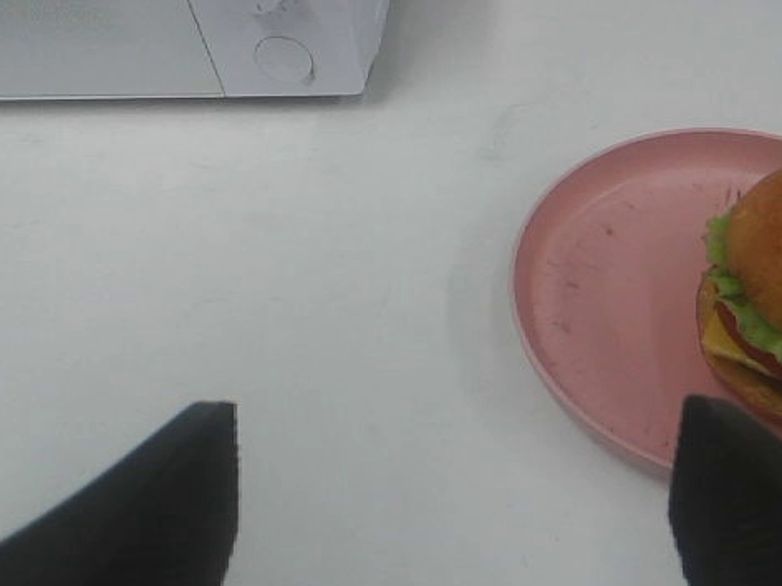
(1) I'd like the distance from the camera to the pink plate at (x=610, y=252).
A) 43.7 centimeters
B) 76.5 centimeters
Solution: A) 43.7 centimeters
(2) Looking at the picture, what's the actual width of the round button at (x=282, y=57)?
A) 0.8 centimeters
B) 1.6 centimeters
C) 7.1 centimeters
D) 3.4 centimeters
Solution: D) 3.4 centimeters
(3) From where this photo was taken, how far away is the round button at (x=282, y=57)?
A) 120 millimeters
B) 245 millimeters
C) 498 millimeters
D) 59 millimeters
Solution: C) 498 millimeters
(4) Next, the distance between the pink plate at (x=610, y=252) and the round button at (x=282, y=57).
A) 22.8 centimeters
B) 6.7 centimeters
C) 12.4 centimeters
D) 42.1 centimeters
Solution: A) 22.8 centimeters
